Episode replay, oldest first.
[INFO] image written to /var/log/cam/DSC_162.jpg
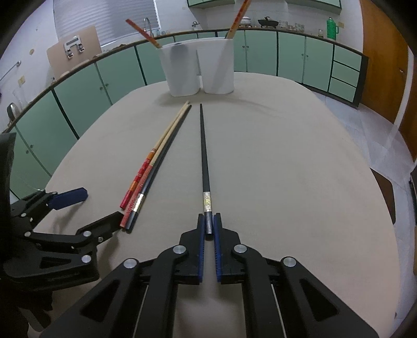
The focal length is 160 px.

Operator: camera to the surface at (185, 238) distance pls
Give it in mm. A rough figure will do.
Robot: 91
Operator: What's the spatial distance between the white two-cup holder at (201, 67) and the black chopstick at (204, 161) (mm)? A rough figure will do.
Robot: 219
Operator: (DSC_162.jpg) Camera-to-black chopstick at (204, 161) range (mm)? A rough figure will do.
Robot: 169
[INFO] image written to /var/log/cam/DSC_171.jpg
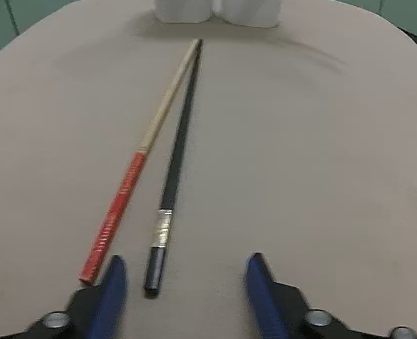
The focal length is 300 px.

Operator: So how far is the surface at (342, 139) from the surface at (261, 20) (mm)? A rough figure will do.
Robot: 188
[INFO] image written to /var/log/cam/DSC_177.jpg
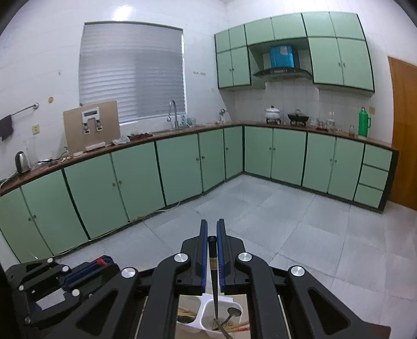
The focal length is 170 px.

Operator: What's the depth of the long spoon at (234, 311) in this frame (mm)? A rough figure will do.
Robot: 227
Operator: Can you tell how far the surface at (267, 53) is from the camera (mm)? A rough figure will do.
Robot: 2170
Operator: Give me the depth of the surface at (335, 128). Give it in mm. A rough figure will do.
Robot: 1758
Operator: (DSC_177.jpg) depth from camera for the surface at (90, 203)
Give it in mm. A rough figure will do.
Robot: 1167
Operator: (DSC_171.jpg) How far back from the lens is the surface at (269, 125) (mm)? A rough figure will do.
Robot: 189
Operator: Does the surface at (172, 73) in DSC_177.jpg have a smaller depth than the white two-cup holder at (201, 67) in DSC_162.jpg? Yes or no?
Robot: no
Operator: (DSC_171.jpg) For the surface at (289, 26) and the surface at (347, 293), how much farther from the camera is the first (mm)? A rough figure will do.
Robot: 195
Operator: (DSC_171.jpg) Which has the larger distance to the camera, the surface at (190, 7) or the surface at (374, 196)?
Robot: surface at (190, 7)
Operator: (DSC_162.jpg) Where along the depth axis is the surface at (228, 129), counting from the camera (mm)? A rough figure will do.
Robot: 210
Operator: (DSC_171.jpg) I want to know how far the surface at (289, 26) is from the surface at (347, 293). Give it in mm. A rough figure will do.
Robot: 293
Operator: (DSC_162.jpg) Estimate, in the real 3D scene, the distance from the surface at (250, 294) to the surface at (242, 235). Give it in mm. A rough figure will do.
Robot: 71
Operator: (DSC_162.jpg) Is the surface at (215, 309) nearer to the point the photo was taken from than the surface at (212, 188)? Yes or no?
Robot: yes
